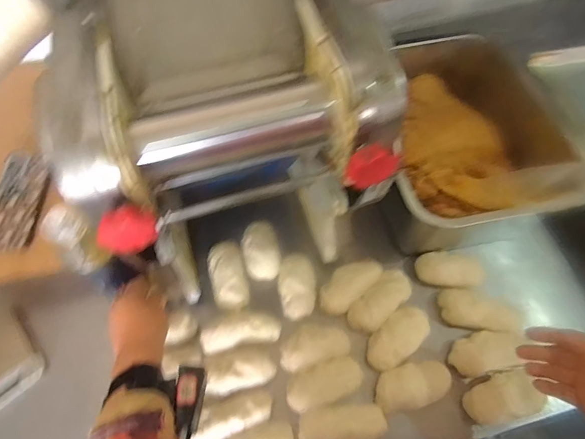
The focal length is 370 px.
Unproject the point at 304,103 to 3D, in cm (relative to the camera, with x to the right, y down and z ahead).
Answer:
(1.0, -10.3, 33.4)

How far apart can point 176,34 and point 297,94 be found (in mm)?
144

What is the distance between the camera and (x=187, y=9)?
0.374 metres

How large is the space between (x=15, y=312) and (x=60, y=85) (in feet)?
1.403

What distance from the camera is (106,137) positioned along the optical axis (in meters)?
0.274

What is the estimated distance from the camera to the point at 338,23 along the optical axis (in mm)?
334

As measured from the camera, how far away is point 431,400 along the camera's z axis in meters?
0.490

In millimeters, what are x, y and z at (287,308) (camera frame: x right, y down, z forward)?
(-7, 131, 551)

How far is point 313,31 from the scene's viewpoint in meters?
0.335

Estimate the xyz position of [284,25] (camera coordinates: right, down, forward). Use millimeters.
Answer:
(-8, -195, 377)

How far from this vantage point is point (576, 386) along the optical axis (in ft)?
1.386

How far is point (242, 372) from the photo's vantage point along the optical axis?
498 millimetres

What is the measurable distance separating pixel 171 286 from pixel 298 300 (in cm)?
18.6

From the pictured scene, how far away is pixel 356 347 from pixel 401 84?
38.4 centimetres

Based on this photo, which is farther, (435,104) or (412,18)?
(412,18)

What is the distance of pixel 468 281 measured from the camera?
0.565m

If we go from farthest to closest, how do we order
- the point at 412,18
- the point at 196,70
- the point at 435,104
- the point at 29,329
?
the point at 412,18, the point at 435,104, the point at 29,329, the point at 196,70

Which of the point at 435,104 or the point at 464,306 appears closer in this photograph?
the point at 464,306

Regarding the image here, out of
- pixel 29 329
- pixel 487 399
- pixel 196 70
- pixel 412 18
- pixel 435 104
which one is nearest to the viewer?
pixel 196 70

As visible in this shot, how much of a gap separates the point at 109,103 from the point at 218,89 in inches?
4.79

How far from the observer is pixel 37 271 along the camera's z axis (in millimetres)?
540

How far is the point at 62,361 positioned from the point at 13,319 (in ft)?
0.320

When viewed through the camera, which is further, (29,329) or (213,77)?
(29,329)
